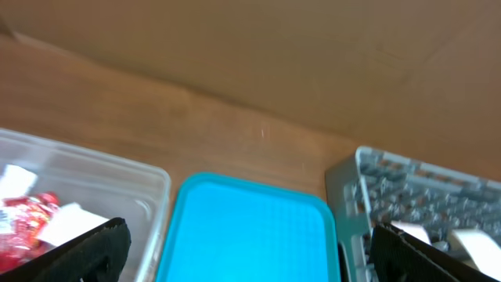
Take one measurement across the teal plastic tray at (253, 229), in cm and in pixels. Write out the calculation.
Physical span ~ 30.5 cm
Edges: (170, 227), (334, 227)
Span in pixels = 334 - 170 = 164 px
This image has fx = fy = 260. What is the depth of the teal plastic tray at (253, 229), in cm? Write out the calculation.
Distance from the camera = focal length * physical span / span in pixels = 260 * 30.5 / 164 = 48.4 cm
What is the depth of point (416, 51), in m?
0.453
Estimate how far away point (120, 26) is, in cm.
47.8
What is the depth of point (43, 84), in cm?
48.1
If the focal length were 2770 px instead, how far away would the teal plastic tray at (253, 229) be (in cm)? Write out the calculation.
Distance from the camera = focal length * physical span / span in pixels = 2770 * 30.5 / 164 = 515.2 cm
